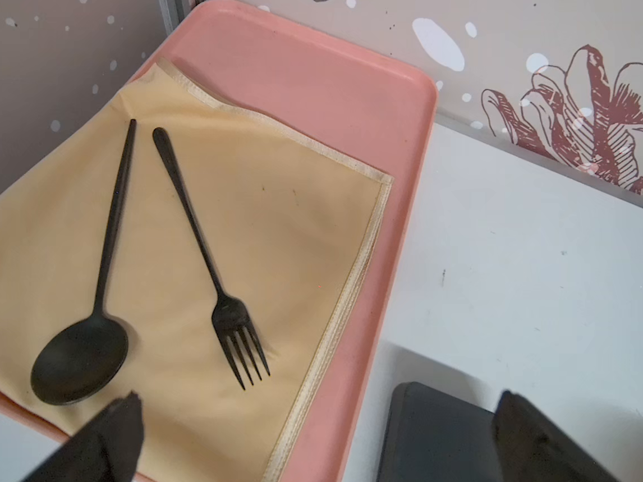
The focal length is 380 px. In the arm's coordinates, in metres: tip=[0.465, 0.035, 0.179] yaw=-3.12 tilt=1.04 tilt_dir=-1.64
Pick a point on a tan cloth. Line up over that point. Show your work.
Tan cloth: at (282, 230)
Going straight down, the gripper lands at: (281, 435)
Offset right in the picture ≈ -0.005 m
Offset up in the picture ≈ 0.128 m
Picture right, in the arm's axes = (cos(yaw), sin(yaw)) = (cos(-3.12), sin(-3.12)) = (-1.000, -0.022)
Picture up, in the arm's axes = (-sin(yaw), cos(yaw)) = (0.022, -1.000)
Move = offset right × picture right + offset up × picture up = -0.005 × (-1.000, -0.022) + 0.128 × (0.022, -1.000) = (0.008, -0.128) m
New position = tip + move = (0.465, 0.035) + (0.008, -0.128) = (0.473, -0.093) m
Distance to move = √(0.008² + (-0.128)²) = 0.128 m
Lined up already (within 0.02 m)? 0.128 ≥ 0.02, so no
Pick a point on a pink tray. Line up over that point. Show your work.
Pink tray: at (311, 61)
Going straight down, the gripper lands at: (281, 435)
Offset right in the picture ≈ 0.017 m
Offset up in the picture ≈ 0.317 m
Picture right, in the arm's axes = (cos(yaw), sin(yaw)) = (cos(-3.12), sin(-3.12)) = (-1.000, -0.022)
Picture up, in the arm's axes = (-sin(yaw), cos(yaw)) = (0.022, -1.000)
Move = offset right × picture right + offset up × picture up = 0.017 × (-1.000, -0.022) + 0.317 × (0.022, -1.000) = (-0.010, -0.317) m
New position = tip + move = (0.465, 0.035) + (-0.010, -0.317) = (0.455, -0.282) m
Distance to move = √((-0.010)² + (-0.317)²) = 0.317 m
Lined up already (within 0.02 m)? 0.317 ≥ 0.02, so no
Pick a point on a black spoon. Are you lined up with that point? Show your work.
Black spoon: at (81, 364)
Going straight down, the gripper lands at: (281, 435)
Offset right in the picture ≈ -0.120 m
Offset up in the picture ≈ 0.034 m
Picture right, in the arm's axes = (cos(yaw), sin(yaw)) = (cos(-3.12), sin(-3.12)) = (-1.000, -0.022)
Picture up, in the arm's axes = (-sin(yaw), cos(yaw)) = (0.022, -1.000)
Move = offset right × picture right + offset up × picture up = -0.120 × (-1.000, -0.022) + 0.034 × (0.022, -1.000) = (0.121, -0.031) m
New position = tip + move = (0.465, 0.035) + (0.121, -0.031) = (0.586, 0.004) m
Distance to move = √(0.121² + (-0.031)²) = 0.125 m
Lined up (within 0.02 m)? 0.125 ≥ 0.02, so no
